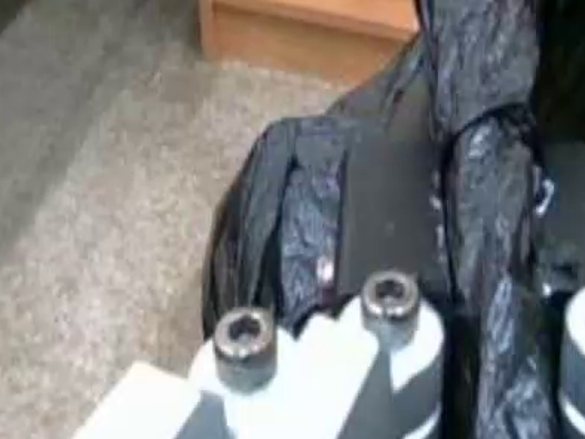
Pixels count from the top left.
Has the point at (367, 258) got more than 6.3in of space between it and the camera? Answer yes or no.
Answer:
no
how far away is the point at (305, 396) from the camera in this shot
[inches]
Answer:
Depth: 3.3in.
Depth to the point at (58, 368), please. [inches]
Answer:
22.3in from the camera.
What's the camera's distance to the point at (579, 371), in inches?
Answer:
The camera is 3.5in from the point at (579, 371).
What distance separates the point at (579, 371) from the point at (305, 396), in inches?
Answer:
1.4in or so.
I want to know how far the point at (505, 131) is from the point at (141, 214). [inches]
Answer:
My estimate is 22.8in.
